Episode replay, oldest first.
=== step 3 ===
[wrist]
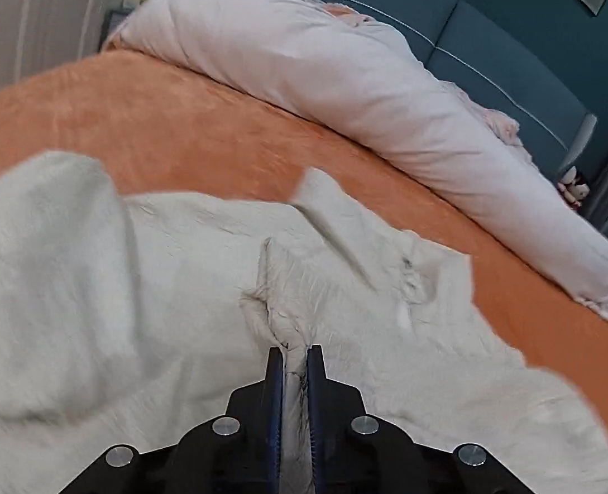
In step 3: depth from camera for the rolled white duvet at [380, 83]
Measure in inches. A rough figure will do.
23 inches.

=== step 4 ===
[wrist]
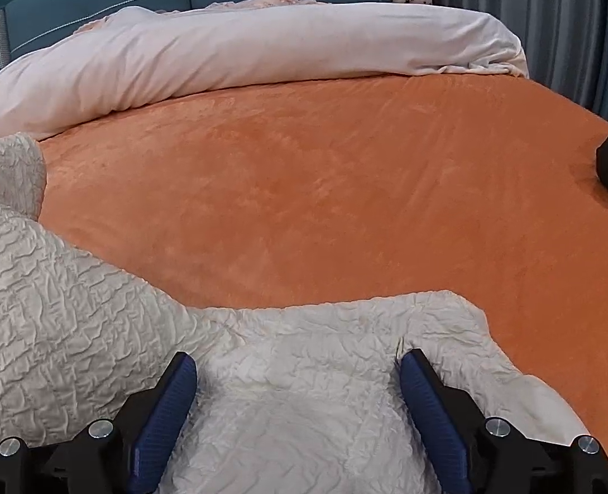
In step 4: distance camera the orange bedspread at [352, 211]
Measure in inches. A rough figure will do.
10 inches.

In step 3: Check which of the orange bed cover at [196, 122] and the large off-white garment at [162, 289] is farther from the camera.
The orange bed cover.

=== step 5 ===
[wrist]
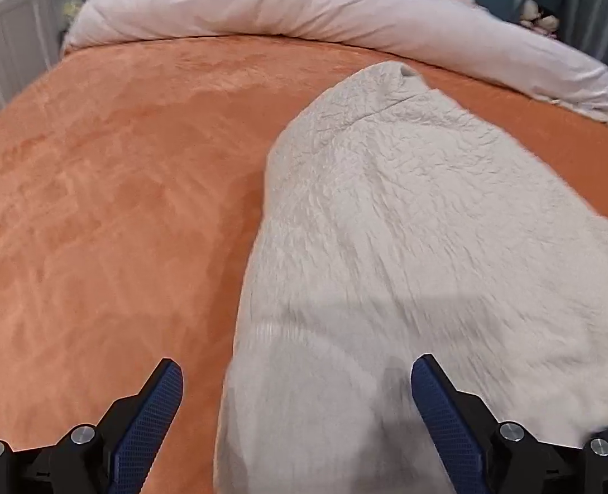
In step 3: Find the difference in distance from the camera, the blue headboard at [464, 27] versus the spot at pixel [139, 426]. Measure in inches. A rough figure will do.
40 inches.

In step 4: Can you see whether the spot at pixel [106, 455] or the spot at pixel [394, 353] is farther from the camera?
The spot at pixel [394, 353].

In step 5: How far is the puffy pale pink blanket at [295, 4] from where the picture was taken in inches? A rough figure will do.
25 inches.

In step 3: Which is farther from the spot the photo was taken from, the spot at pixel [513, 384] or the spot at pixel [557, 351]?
The spot at pixel [557, 351].

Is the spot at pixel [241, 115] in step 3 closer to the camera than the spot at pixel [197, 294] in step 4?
No.

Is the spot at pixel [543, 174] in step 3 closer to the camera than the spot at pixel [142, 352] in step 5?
No.

